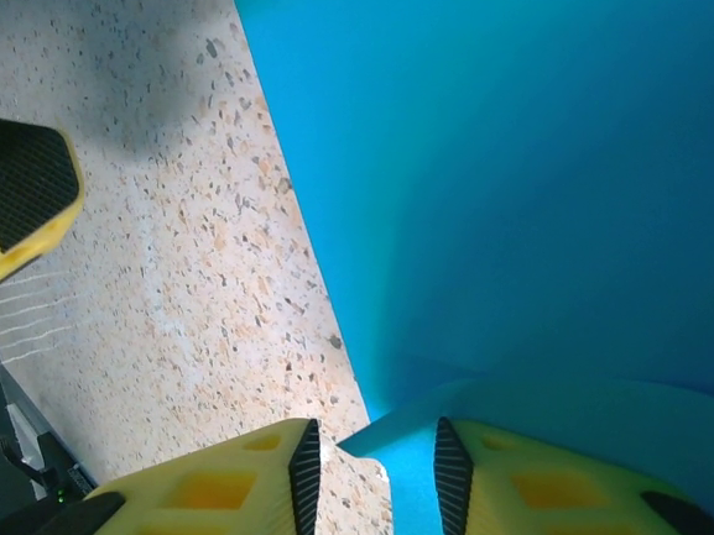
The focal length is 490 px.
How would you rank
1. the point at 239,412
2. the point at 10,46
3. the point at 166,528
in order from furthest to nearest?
the point at 10,46
the point at 239,412
the point at 166,528

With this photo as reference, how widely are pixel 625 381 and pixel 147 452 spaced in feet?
0.774

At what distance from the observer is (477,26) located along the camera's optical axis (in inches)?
2.66

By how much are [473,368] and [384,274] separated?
0.024 metres

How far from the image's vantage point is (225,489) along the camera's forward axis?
71 millimetres

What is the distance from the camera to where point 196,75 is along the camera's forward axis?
12.2 cm

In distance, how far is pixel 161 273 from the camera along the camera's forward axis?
16.9cm

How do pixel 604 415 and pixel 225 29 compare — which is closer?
pixel 604 415

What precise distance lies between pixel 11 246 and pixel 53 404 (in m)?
0.353

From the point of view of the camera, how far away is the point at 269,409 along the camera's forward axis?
0.462 feet

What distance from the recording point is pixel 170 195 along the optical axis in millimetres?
149

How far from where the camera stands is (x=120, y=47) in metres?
0.146

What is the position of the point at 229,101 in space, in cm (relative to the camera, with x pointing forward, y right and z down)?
(11.4, -3.0, -3.9)

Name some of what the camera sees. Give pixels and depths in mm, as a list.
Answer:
- paper (532,172): 67 mm

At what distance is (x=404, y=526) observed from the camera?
10.9 centimetres

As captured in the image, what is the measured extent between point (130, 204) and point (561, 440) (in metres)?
0.156

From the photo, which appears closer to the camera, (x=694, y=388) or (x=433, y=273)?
(x=694, y=388)

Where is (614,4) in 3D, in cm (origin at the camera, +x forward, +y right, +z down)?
(5.5, 3.0, -3.1)
